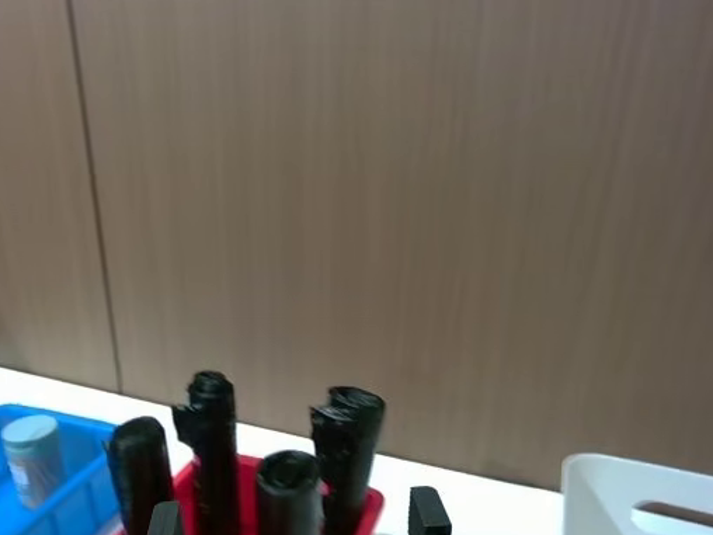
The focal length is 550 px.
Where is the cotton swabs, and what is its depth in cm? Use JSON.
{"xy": [31, 457], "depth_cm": 51.0}
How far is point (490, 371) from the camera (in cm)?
54.8
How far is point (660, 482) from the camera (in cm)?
40.8
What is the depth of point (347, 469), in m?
0.412
